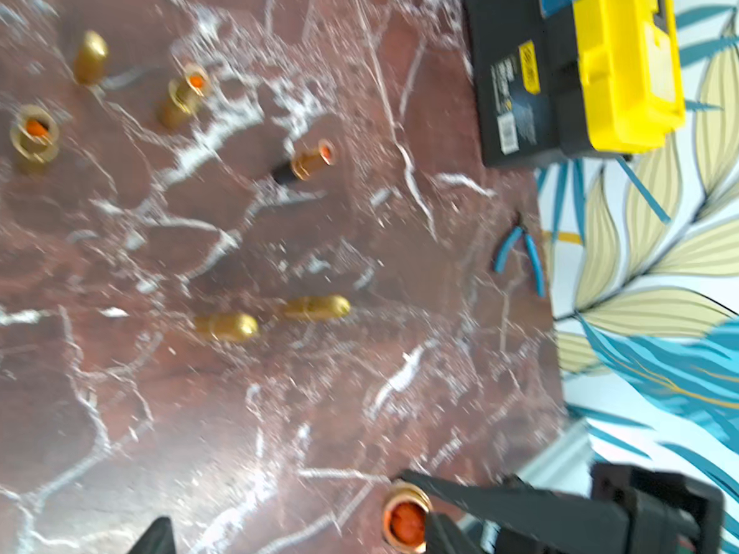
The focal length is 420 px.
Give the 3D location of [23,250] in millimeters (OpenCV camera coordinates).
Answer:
(-213, -16, 226)

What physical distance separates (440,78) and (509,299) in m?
0.294

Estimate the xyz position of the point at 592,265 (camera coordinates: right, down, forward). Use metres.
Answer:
(0.346, -0.015, 0.737)

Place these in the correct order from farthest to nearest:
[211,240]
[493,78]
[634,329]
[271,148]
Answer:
1. [634,329]
2. [493,78]
3. [271,148]
4. [211,240]

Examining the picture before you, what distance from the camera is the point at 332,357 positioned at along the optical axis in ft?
1.288

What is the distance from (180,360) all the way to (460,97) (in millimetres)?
478

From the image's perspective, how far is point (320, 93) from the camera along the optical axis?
41.1cm

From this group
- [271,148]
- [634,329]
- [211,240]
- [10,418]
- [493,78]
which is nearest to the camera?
[10,418]

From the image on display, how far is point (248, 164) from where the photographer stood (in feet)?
1.135

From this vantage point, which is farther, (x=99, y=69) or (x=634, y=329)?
(x=634, y=329)

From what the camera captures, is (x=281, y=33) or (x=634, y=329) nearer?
(x=281, y=33)

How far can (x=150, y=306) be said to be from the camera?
27.7 centimetres

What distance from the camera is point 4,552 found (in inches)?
8.05

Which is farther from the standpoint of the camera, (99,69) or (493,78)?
(493,78)

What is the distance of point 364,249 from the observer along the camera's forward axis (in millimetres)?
436

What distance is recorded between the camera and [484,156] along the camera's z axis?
0.606 m

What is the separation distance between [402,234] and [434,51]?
233 millimetres

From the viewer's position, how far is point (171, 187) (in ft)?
0.973

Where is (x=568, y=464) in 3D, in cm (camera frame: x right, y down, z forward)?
(30.5, 27.9, 70.8)

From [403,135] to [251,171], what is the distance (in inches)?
8.28

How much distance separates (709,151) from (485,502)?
25.23 inches

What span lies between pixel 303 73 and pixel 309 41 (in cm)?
3.3

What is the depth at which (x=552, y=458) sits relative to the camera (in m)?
0.675
